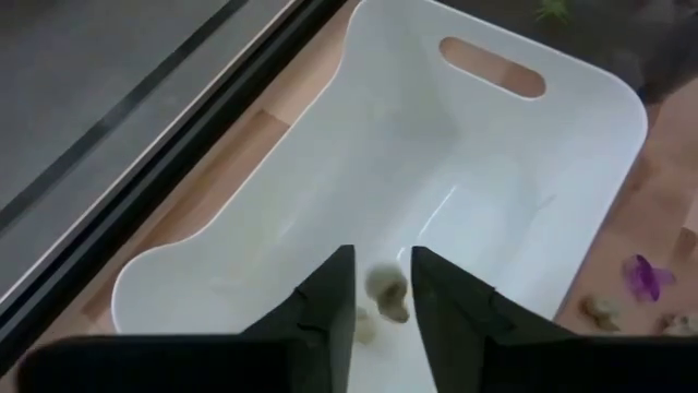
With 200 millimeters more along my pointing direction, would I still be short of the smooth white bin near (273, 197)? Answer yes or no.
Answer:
No
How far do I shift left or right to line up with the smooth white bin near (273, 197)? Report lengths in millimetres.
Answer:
Left 53 millimeters
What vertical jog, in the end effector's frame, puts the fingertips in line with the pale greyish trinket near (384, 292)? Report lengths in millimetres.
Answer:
Down 60 millimeters
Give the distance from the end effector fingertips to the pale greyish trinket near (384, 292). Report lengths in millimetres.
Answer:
94 millimeters
